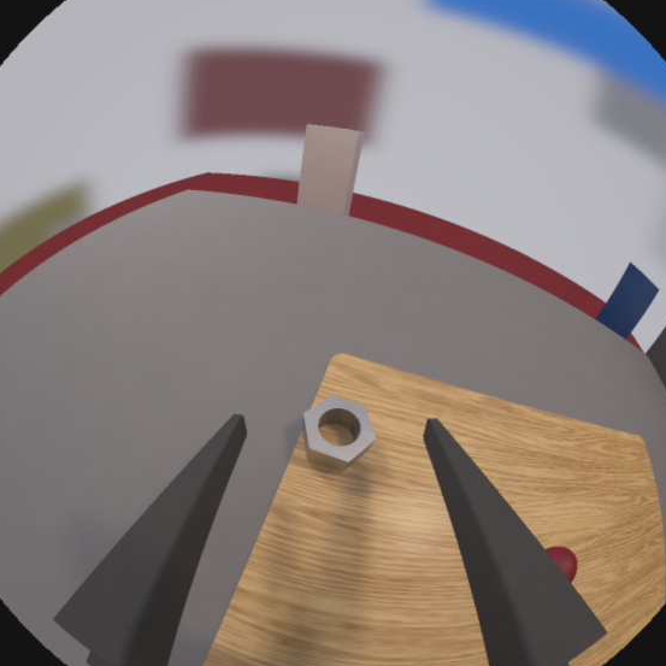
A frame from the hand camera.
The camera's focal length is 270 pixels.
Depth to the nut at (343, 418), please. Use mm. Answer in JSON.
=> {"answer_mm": 162}
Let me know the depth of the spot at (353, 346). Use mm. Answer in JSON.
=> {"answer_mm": 227}
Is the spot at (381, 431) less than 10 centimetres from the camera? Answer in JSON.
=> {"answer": false}
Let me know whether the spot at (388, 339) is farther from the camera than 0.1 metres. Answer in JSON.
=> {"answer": true}
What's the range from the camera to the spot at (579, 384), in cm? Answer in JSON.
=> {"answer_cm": 23}
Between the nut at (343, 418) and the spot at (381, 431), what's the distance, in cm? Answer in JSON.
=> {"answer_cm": 3}
